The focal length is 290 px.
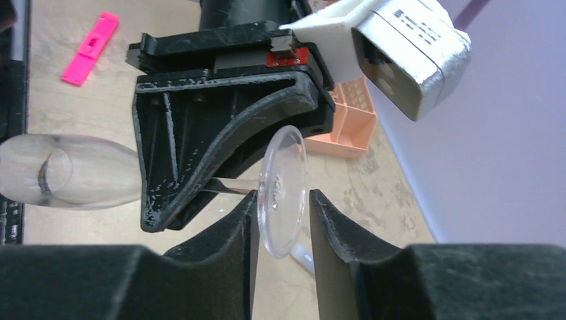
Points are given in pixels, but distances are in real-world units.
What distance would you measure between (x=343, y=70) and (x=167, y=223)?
12.5 centimetres

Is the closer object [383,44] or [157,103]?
[383,44]

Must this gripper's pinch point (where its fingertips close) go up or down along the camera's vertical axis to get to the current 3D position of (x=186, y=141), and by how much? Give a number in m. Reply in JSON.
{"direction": "up", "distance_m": 0.028}

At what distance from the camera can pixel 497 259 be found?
0.033 metres

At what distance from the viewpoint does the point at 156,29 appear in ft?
1.801

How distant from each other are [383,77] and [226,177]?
101mm

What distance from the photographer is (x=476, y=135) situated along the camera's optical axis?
59.1 cm

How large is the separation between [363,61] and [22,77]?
482 mm

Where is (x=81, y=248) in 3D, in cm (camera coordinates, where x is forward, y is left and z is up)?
(3.4, 2.5, -1.0)

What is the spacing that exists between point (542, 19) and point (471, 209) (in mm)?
365

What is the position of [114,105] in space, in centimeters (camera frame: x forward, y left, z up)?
(44.1, 26.7, 9.1)

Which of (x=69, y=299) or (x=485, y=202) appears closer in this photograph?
(x=69, y=299)

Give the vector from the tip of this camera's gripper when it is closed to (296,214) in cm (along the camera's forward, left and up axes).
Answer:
(1.5, -0.6, -1.3)

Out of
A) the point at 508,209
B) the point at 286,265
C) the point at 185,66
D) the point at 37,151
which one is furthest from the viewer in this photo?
the point at 508,209

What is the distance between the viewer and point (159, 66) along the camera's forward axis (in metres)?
0.154

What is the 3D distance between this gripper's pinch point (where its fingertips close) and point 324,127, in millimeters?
47

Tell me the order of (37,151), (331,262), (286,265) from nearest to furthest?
1. (331,262)
2. (37,151)
3. (286,265)

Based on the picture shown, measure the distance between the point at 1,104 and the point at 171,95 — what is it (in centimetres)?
37.0

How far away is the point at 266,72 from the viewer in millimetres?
131

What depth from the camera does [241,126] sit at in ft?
0.458

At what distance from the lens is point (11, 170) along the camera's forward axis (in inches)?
7.18

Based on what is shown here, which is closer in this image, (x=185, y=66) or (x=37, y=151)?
(x=185, y=66)

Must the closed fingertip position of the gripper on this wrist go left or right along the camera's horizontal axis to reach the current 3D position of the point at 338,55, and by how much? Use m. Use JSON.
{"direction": "right", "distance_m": 0.026}

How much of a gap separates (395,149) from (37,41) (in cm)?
73.8

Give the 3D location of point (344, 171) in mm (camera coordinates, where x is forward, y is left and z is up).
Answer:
(616, -119, -14)

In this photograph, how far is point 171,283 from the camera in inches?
1.62

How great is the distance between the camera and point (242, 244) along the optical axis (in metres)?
0.085
